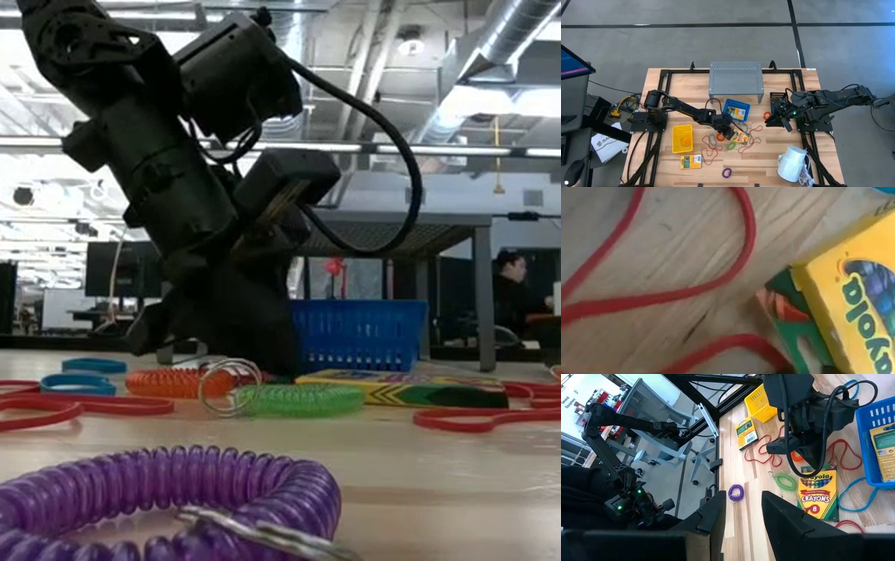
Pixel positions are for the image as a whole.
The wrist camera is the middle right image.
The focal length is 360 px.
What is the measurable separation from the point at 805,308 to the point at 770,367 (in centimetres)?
2.0

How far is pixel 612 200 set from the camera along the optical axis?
9.0 centimetres

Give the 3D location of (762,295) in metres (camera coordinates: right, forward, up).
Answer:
(0.010, 0.101, -0.004)

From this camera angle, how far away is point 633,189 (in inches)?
3.61

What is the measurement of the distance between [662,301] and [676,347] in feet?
0.04

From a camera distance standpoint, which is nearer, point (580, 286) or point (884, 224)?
point (580, 286)

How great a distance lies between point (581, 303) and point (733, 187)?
0.05 metres

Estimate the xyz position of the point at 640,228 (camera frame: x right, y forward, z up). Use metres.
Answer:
(-0.021, 0.091, 0.012)

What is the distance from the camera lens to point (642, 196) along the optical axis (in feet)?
0.30

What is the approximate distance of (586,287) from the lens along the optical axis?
86 mm

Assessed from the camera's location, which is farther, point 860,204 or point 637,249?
point 860,204

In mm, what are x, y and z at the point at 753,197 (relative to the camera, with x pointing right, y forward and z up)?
(8, 105, 24)

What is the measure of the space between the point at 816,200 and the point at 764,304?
0.129ft

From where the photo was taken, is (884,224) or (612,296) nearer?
(612,296)

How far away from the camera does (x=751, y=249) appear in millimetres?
103

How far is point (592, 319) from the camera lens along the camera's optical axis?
0.09 meters

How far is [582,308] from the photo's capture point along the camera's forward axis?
0.09 meters

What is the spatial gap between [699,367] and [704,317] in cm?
1.3

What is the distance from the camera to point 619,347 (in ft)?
0.29

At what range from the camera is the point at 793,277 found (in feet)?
0.33
